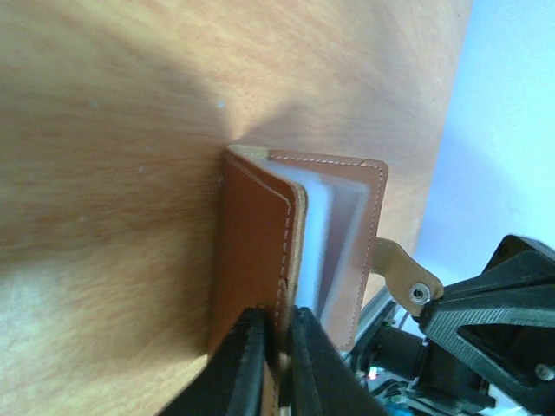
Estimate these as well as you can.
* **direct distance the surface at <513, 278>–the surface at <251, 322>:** 142 millimeters.
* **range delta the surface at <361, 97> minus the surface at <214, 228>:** 110 millimeters.
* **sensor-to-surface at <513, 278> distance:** 160 millimeters.
